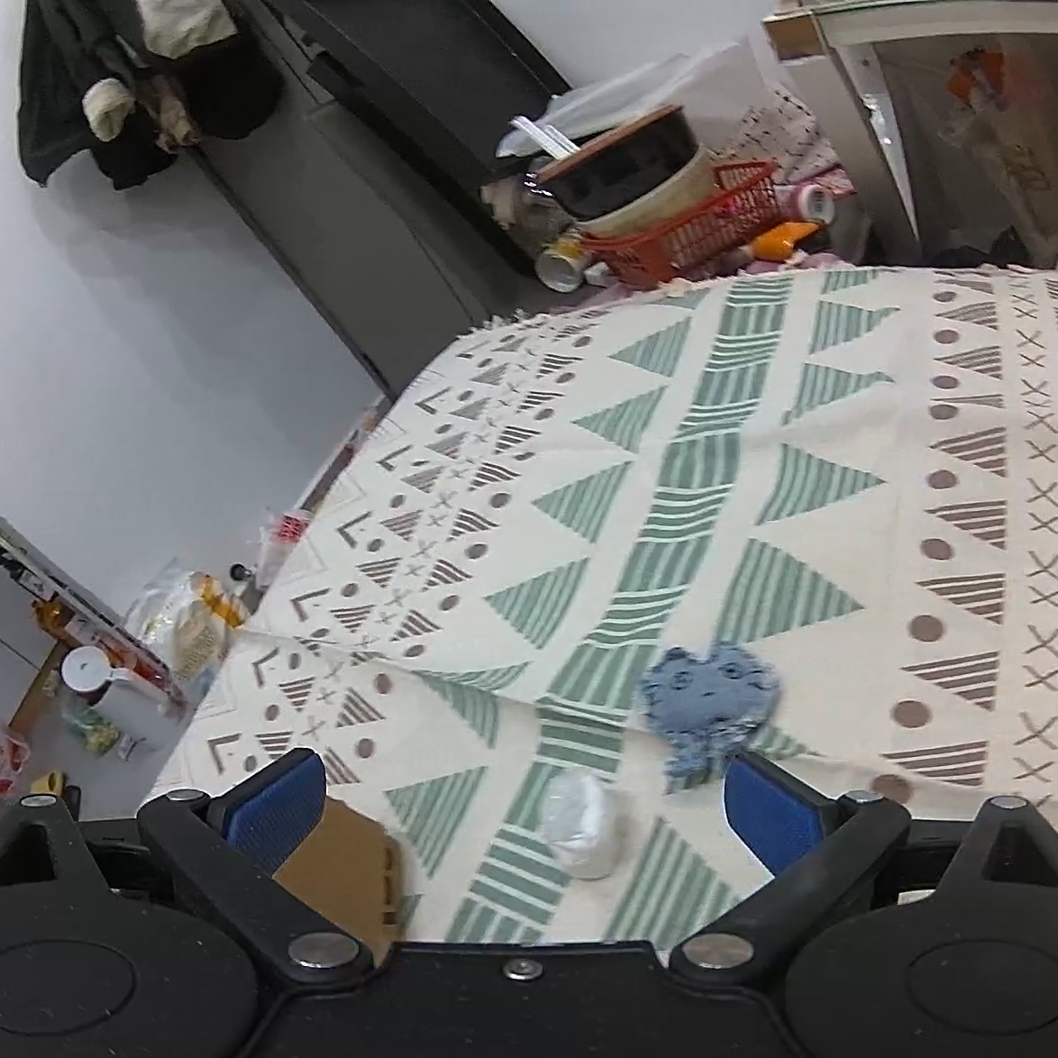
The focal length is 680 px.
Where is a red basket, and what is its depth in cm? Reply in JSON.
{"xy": [693, 231], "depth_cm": 53.9}
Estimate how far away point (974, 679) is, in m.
0.245
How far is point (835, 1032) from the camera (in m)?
0.043
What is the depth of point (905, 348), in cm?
36.5
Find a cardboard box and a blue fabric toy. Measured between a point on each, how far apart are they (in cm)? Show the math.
Cardboard box: pixel (351, 871), depth ≈ 31.6 cm
Blue fabric toy: pixel (711, 699), depth ≈ 28.8 cm
Offset in the image plane ≈ 19.5 cm
Depth offset = 31.6 − 28.8 = 2.8 cm
Straight-line distance = √(offset in the image plane² + depth offset²) = √(19.5² + 2.8²) = 19.7 cm
